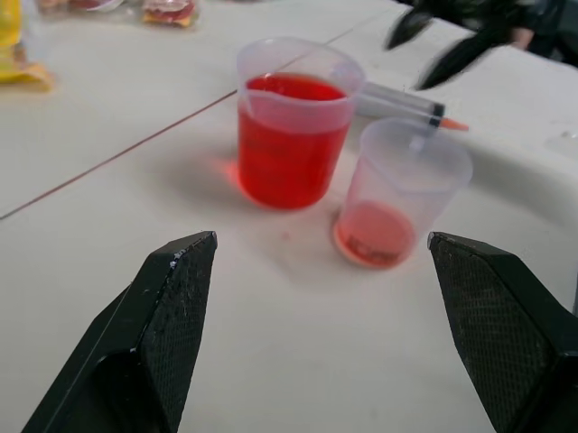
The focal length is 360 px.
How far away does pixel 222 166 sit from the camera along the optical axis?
1.032 ft

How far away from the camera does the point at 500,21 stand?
261 millimetres

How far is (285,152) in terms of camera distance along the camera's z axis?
0.828 feet

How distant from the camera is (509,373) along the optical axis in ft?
0.216

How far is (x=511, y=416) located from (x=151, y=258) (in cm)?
7.7

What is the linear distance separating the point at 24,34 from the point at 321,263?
0.430m

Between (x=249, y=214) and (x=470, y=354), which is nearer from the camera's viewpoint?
(x=470, y=354)

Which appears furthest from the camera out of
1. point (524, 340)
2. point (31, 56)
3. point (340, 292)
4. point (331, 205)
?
point (31, 56)

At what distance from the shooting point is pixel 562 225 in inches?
12.94

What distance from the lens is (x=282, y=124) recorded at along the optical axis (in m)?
0.237

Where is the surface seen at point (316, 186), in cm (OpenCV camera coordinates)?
(2.1, -2.8, 28.6)

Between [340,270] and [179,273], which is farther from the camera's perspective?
[340,270]

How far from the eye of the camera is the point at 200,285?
88 mm

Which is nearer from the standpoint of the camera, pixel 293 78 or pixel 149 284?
pixel 149 284

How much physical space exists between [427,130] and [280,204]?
12.4 centimetres

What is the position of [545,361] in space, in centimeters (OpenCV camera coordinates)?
(4.2, 2.3, 5.8)

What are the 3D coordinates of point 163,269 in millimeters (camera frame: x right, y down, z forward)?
(-25, 10, 71)

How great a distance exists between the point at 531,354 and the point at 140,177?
0.290m

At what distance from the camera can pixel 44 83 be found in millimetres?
349

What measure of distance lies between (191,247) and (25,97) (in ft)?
1.187

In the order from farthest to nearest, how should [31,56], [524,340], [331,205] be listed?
[31,56] > [331,205] > [524,340]

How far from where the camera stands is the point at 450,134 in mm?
400

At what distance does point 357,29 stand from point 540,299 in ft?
1.915
